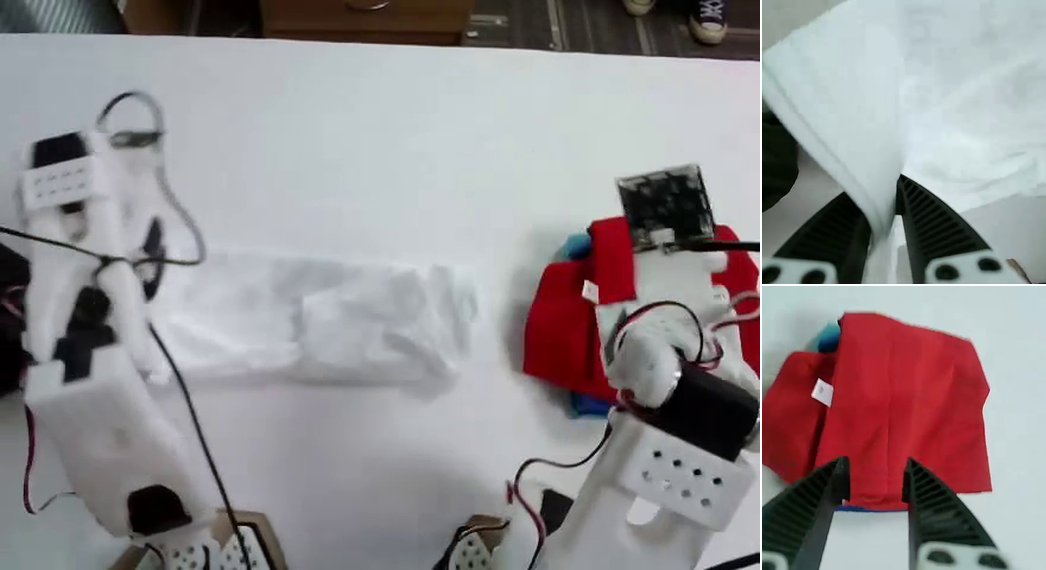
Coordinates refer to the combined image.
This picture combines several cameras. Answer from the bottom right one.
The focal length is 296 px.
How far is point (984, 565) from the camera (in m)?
0.073
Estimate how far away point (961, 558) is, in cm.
7.4
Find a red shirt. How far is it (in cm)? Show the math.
Location: (905, 398)
Edge pixels: (871, 313), (871, 510)
Apparent size = 510 − 313 = 197 px
True size ≈ 15.7 cm
Distance = focal length × true size / apparent size = 296 × 15.7 / 197 = 23.6 cm
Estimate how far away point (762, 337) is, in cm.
27.6
